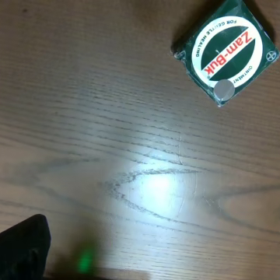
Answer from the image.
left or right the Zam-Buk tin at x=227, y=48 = Right
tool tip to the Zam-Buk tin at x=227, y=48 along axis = 14 centimeters
